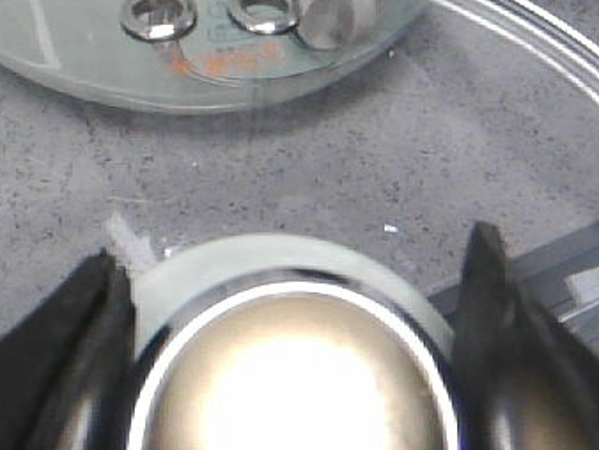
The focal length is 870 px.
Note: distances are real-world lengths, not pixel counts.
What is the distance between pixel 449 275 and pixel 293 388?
25.0 cm

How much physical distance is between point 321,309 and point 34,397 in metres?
0.036

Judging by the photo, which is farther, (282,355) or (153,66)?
(153,66)

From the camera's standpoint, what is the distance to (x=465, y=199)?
36.5cm

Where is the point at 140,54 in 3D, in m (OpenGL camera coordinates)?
(-0.056, 0.060, -0.303)

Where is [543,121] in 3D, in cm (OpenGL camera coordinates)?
(11.2, 4.7, -39.4)

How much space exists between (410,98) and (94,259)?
293 mm

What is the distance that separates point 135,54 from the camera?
30.3cm

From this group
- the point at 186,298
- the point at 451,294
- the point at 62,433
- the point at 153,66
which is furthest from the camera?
the point at 451,294

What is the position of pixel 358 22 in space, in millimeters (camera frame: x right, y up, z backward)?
(21, 72, -302)

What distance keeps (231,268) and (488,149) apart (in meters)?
0.280

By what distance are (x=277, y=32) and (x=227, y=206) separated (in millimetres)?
80

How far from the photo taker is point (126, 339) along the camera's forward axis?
112 mm

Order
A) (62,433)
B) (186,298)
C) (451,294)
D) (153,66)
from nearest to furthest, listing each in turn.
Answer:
1. (62,433)
2. (186,298)
3. (153,66)
4. (451,294)

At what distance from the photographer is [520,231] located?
14.27 inches

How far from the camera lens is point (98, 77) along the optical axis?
0.318m

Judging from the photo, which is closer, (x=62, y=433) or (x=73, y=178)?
(x=62, y=433)

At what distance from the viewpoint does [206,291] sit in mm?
108

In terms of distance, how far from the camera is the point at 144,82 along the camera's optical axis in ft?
1.043

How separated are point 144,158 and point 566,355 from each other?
0.918 ft

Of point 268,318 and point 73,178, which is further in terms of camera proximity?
point 73,178

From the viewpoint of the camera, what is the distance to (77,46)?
1.004ft

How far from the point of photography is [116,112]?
1.195ft
